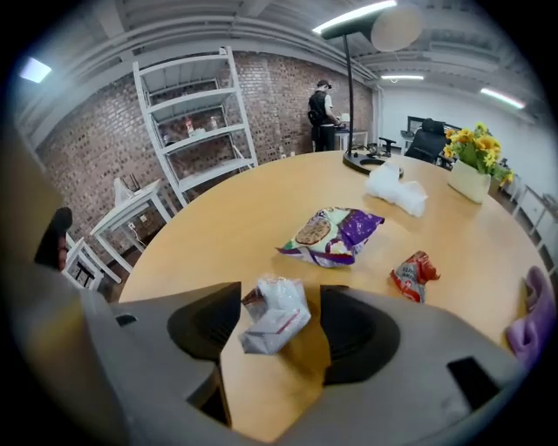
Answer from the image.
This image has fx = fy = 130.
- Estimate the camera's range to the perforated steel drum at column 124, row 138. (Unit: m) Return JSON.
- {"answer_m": null}
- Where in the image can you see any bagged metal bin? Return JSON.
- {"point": null}
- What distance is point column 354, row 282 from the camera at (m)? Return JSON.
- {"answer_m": 0.108}
